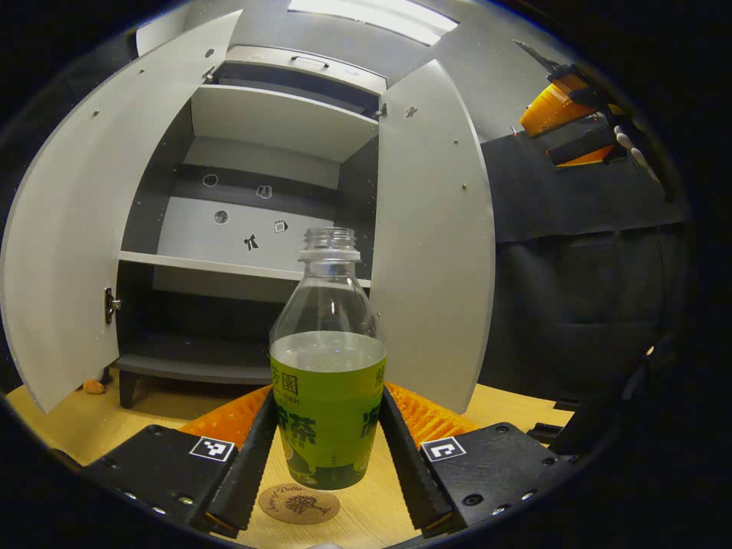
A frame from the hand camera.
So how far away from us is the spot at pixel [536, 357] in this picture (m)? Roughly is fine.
0.90 metres

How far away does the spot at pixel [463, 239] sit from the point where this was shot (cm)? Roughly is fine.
29 centimetres

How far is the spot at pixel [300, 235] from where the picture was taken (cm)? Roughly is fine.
65 centimetres

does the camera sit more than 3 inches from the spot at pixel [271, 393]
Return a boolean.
true

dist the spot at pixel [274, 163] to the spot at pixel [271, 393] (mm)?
674 millimetres

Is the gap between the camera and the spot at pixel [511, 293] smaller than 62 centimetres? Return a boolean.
false

